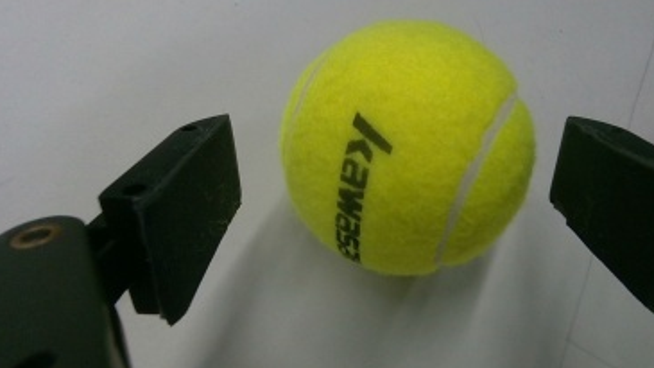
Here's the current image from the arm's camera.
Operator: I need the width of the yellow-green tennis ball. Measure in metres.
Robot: 0.058 m
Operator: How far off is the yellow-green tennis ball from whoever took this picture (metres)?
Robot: 0.076 m
